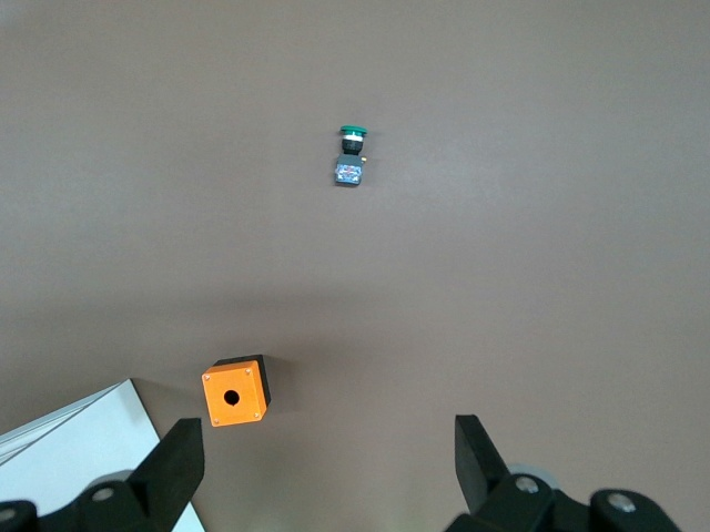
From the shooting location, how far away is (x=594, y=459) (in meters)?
0.657

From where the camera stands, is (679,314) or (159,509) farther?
(679,314)

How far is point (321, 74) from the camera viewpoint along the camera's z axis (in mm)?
603

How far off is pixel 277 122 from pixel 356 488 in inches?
22.43

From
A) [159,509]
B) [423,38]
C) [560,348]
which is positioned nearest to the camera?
[159,509]

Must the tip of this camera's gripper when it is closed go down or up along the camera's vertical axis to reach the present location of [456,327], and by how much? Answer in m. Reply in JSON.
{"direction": "down", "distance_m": 0.029}

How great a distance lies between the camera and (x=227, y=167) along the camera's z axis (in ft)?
2.036

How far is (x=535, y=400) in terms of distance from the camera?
0.649m

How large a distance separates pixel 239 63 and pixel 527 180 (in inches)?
17.41

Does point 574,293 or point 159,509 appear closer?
point 159,509

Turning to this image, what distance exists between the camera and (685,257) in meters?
0.618

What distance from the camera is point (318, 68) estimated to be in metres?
0.602

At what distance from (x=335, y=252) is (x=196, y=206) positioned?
0.702 feet

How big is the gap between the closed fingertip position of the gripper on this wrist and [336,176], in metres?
0.476

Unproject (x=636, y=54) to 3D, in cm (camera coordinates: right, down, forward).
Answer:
(38.5, -29.5, 58.8)

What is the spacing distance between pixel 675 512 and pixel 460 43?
2.558 feet

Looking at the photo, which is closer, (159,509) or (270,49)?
(159,509)

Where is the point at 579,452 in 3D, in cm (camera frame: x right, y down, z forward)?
(34.3, 28.6, 65.7)

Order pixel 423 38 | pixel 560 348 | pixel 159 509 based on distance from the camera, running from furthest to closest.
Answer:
pixel 560 348 → pixel 423 38 → pixel 159 509

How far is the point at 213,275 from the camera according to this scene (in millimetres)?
639

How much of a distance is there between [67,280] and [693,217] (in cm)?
93.0

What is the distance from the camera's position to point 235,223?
629mm

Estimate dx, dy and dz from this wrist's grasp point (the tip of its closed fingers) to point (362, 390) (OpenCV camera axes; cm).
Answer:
(1.8, 12.8, 49.0)

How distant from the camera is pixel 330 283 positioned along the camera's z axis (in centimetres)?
63.6

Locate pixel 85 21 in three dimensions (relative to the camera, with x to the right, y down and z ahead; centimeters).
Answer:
(-38.4, -34.9, 60.2)

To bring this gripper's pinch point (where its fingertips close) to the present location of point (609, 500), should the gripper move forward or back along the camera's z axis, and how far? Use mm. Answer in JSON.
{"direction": "back", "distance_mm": 67}

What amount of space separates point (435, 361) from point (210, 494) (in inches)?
16.42
